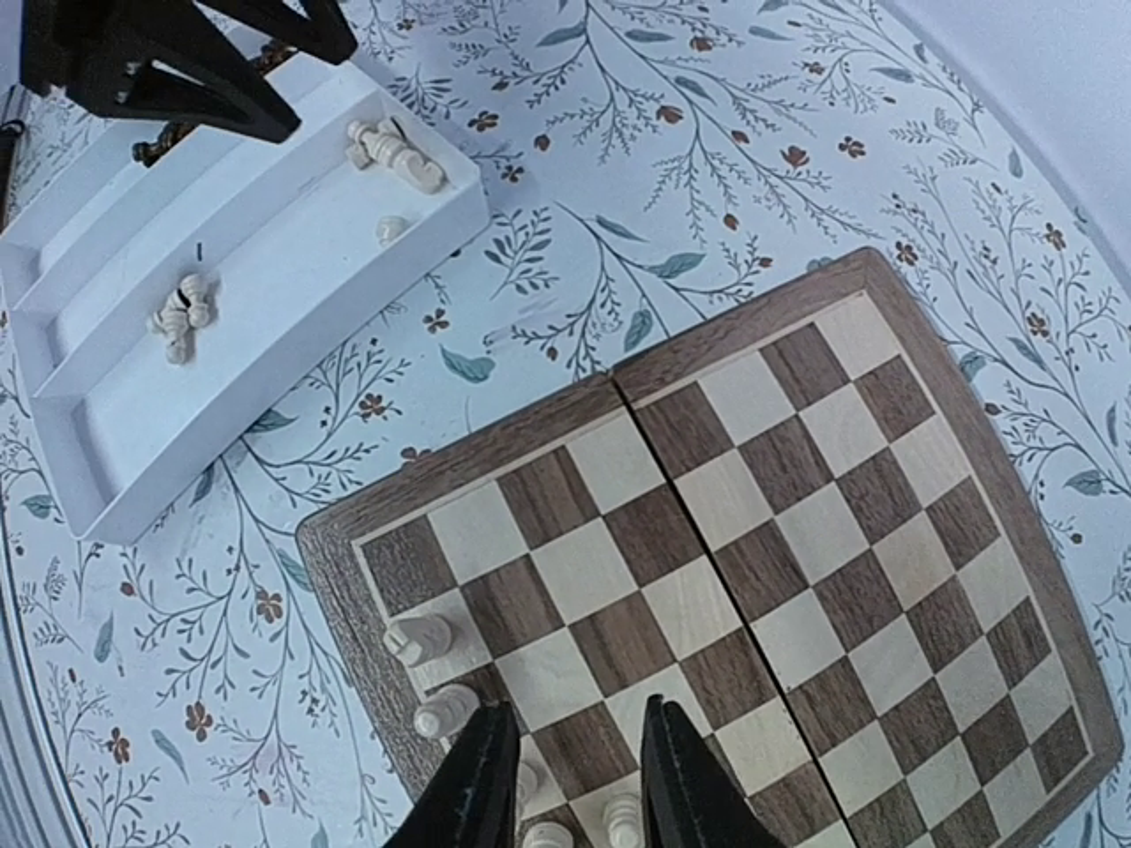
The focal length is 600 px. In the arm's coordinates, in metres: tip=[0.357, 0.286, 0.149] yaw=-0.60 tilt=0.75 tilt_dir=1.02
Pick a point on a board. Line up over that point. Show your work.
Board: at (774, 530)
Spot straight below the gripper: (590, 663)
Gap right in the image ~ 0.070 m
Gap up in the image ~ 0.046 m
Image right, in the arm's axes = (cos(yaw), sin(yaw)) = (cos(-0.60), sin(-0.60)) = (0.825, -0.565)
Image up, in the arm's axes = (-sin(yaw), cos(yaw)) = (0.565, 0.825)
Move = gap right * image right + gap up * image up = 0.070 * (0.825, -0.565) + 0.046 * (0.565, 0.825) = (0.084, -0.002) m
Goal = tip + move = (0.357, 0.286) + (0.084, -0.002) = (0.441, 0.284) m
Length of the move = sqrt(0.084**2 + (-0.002)**2) = 0.084 m
Lined up to begin with (within 0.02 m)? 0.084 >= 0.02, so no
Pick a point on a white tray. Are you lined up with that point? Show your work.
White tray: at (280, 216)
Spot straight below the gripper: (590, 663)
Gap right in the image ~ -0.168 m
Gap up in the image ~ 0.224 m
Image right, in the arm's axes = (cos(yaw), sin(yaw)) = (cos(-0.60), sin(-0.60)) = (0.825, -0.565)
Image up, in the arm's axes = (-sin(yaw), cos(yaw)) = (0.565, 0.825)
Move = gap right * image right + gap up * image up = -0.168 * (0.825, -0.565) + 0.224 * (0.565, 0.825) = (-0.012, 0.280) m
Goal = tip + move = (0.357, 0.286) + (-0.012, 0.280) = (0.345, 0.566) m
Length of the move = sqrt((-0.012)**2 + 0.280**2) = 0.280 m
Lined up (within 0.02 m)? 0.280 >= 0.02, so no
